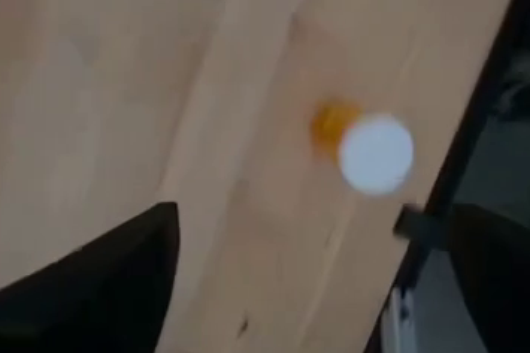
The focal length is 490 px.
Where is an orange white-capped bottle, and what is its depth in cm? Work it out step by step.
Pixel: (365, 138)
Edge pixels: (349, 184), (371, 114)
Size in the image = √((371 − 349)² + (184 − 114)²) = 73 px
True size ≈ 4.1 cm
Depth = focal length × true size / size in the image = 490 × 4.1 / 73 = 27.5 cm
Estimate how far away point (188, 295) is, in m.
0.342
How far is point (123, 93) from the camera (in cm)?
29.6
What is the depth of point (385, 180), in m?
0.279
